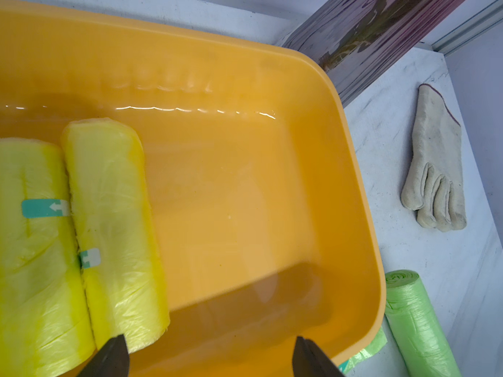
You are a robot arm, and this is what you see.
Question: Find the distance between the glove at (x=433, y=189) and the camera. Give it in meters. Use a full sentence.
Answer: The z-distance from the camera to the glove at (x=433, y=189) is 0.385 meters.

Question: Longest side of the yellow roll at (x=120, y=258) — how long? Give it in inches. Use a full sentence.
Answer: Taking its longest dimension, the yellow roll at (x=120, y=258) measures about 5.4 inches.

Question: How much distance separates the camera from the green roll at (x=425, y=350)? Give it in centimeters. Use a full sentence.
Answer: The z-distance from the camera to the green roll at (x=425, y=350) is 28.1 centimeters.

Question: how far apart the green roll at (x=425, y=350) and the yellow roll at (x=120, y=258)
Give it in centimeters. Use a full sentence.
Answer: In the real scene, the green roll at (x=425, y=350) and the yellow roll at (x=120, y=258) are separated by 34.6 centimeters, point to point.

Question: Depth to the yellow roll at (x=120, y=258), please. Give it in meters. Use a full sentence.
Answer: The depth of the yellow roll at (x=120, y=258) is 0.151 meters.

